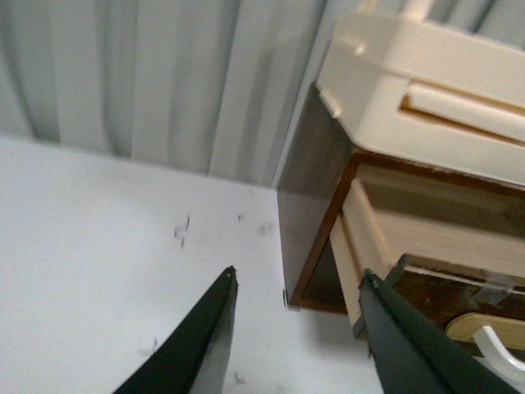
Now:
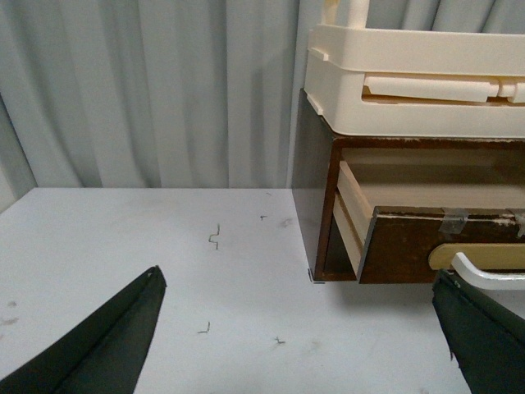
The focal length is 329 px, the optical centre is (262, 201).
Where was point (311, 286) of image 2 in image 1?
[284, 312]
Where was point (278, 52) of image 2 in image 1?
[295, 34]
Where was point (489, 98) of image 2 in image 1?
out of view
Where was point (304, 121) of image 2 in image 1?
[309, 120]
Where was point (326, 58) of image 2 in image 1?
[358, 52]
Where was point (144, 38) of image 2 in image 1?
out of view
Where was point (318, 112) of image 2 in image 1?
[333, 115]
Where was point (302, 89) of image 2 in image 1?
[313, 84]
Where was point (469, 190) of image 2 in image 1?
[478, 237]
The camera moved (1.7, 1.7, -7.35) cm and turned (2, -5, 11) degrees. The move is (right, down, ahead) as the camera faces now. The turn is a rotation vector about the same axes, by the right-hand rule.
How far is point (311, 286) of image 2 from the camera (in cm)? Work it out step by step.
Same point in image 1: (284, 312)
Lens distortion: small
With the camera's turn undone = (284, 312) rotated by (-2, 5, -11) degrees = (336, 317)
Parallax in y = 317 - 286 = 31 px
Pixels from centre = 317 - 201 = 116 px
Depth = (focal length * move down - pixels from centre * move ahead) / parallax = (329 * 1.7 - 116 * (-7.35)) / 31 = (559.3 - (-852.6)) / 31 = 1411.9 / 31 = 45.5 cm
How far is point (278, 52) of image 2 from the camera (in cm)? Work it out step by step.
Same point in image 1: (295, 34)
Lens distortion: small
With the camera's turn undone = (295, 34) rotated by (-2, 5, -11) degrees = (292, 41)
Parallax in x = 292 - 278 = 14 px
Pixels from centre = 292 - 262 = 30 px
Depth = (focal length * move right - pixels from centre * move ahead) / parallax = (329 * 1.7 - 30 * (-7.35)) / 14 = (559.3 - (-220.5)) / 14 = 779.8 / 14 = 55.7 cm
